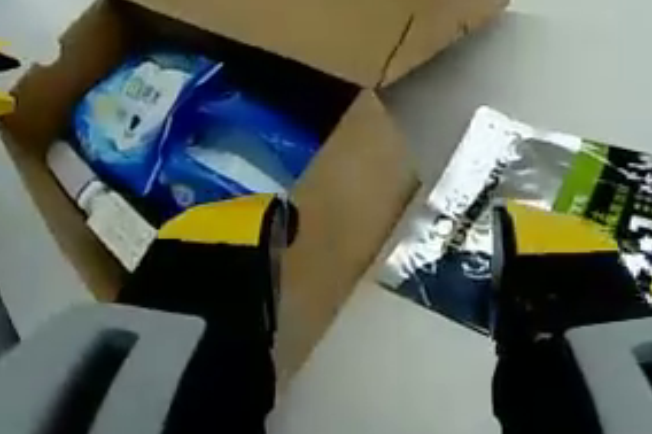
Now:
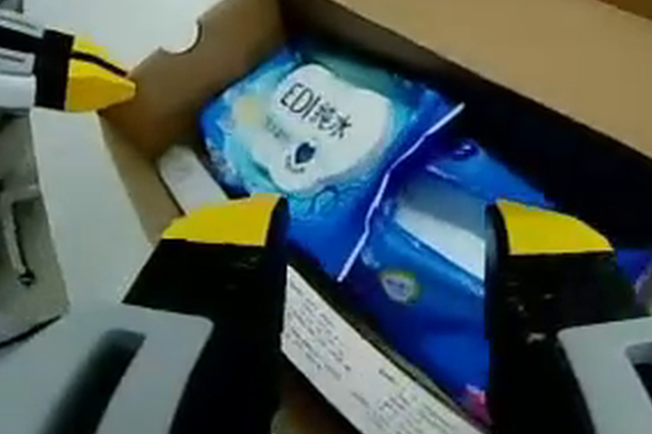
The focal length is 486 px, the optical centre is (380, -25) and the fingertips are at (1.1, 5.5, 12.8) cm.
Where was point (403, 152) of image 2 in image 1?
[180, 101]
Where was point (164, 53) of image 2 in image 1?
[37, 68]
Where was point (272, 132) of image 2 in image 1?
[119, 115]
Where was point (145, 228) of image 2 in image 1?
[38, 207]
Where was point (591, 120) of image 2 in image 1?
[300, 57]
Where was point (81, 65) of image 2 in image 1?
out of view
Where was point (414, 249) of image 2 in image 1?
[189, 165]
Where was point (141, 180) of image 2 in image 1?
[32, 170]
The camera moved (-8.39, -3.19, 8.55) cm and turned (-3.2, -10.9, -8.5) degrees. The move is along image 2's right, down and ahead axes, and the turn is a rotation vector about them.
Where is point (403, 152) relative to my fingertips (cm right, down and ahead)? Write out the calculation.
In image 1: (180, 101)
Lens distortion: too large to triangulate
Depth ≈ 20.1 cm
Right of the camera ≈ 1.0 cm
Down from the camera ≈ 7.7 cm
Offset = (right, down, depth) - fingertips = (1.0, 7.7, 20.1) - (1.1, 5.5, 12.8) = (-0.1, 2.2, 7.3) cm
Is that point where the fingertips would close? no
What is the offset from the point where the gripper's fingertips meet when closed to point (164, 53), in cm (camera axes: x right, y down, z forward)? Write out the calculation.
In image 1: (37, 68)
Lens distortion: noticeable, but triangulation still works here
Corrected for the turn = (37, 68) rotated by (3.2, 10.9, 8.5) degrees = (155, -8)
Parallax in y = -8 - 53 = -61 px
Pixels from centre = -8 - (-25) = 17 px
Depth = (focal length · move down - pixels from centre · move ahead) / parallax = (486 · (-3.19) - 17 · 8.55) / (-61) = (-1550.34 - 145.35) / (-61) = -1695.69 / (-61) = 27.8 cm
Right of the camera ≈ -13.5 cm
Down from the camera ≈ 4.9 cm
Offset = (right, down, depth) - fingertips = (-13.5, 4.9, 27.8) - (1.1, 5.5, 12.8) = (-14.6, -0.6, 15.0) cm
Is that point where the fingertips would close? no
